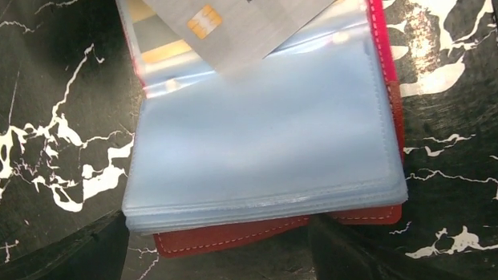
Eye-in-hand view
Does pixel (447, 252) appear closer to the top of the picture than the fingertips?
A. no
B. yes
A. no
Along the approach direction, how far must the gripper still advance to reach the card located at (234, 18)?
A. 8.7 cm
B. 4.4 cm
B. 4.4 cm
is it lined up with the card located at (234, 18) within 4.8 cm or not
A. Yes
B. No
B. No
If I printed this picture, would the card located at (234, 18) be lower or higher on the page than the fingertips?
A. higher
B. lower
A. higher
